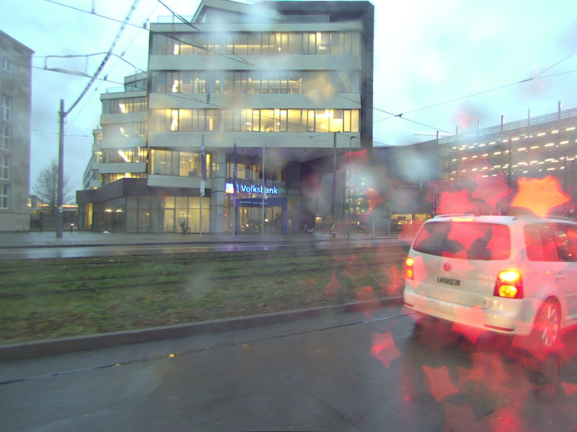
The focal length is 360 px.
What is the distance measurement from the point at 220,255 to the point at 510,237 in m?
11.1

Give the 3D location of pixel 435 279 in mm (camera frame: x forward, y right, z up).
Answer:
(4661, 1906, -796)

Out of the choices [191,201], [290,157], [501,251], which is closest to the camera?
[501,251]

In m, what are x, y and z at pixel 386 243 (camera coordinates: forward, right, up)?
(23.01, 6.29, -1.70)

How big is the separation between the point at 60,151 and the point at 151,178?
11.5 meters

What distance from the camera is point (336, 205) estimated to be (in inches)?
1157

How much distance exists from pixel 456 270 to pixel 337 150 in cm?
3359

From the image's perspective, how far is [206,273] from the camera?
8.60 meters

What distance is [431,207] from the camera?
4547 centimetres

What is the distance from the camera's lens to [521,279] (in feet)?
13.6

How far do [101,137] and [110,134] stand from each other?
468 cm

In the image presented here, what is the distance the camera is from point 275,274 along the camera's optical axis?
8.73 meters

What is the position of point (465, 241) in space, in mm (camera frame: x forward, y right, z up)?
(4539, 2228, -312)

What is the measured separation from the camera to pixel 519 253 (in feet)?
13.8

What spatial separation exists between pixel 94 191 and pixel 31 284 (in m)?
48.9

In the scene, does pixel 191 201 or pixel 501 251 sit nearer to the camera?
pixel 501 251

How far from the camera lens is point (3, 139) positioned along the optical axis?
28.7 m

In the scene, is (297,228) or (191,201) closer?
(191,201)

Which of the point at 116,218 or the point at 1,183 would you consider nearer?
the point at 1,183

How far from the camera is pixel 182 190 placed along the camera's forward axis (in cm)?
3728

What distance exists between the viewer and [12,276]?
7861 mm

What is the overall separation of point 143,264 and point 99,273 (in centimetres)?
183

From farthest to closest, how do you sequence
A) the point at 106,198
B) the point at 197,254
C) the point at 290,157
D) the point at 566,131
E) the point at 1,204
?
1. the point at 566,131
2. the point at 106,198
3. the point at 290,157
4. the point at 1,204
5. the point at 197,254
